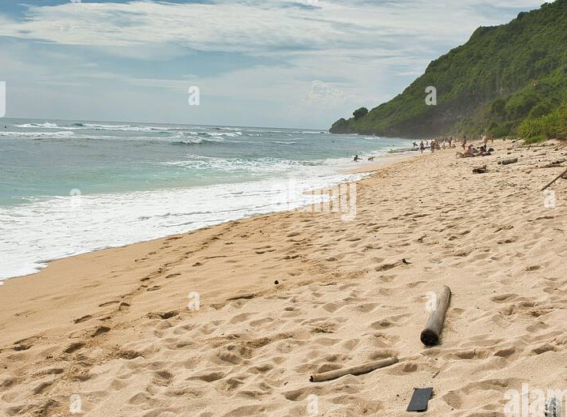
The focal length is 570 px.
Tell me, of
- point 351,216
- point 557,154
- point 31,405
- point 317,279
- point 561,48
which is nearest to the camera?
point 31,405

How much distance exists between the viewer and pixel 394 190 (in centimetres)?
1542

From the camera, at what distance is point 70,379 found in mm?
4595

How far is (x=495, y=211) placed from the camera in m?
9.48

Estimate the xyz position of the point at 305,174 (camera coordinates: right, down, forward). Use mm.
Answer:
(984, -1455, 25024)

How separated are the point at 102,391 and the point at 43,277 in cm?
439

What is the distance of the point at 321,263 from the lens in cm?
761

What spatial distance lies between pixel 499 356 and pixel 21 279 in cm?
663

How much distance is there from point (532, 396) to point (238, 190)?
52.6 feet

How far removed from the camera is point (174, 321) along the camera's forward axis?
5.79 meters

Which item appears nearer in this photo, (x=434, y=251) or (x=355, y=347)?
(x=355, y=347)

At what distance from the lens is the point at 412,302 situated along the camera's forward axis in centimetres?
547

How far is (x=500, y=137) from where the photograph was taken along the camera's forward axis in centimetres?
4033

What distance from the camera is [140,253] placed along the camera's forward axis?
9.57m

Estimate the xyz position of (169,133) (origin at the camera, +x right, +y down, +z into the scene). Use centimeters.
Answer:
(-1565, -1022, 7994)

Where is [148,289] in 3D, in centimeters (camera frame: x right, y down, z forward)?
(-171, 103, 726)

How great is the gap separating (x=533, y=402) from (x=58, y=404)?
129 inches

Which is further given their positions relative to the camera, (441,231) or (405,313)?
(441,231)

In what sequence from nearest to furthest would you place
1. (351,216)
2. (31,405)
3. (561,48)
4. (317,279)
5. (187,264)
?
(31,405) < (317,279) < (187,264) < (351,216) < (561,48)

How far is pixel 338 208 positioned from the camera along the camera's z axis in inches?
515

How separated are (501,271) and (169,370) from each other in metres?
3.66

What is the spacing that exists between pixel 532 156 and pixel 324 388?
16802 millimetres

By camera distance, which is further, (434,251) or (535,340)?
(434,251)
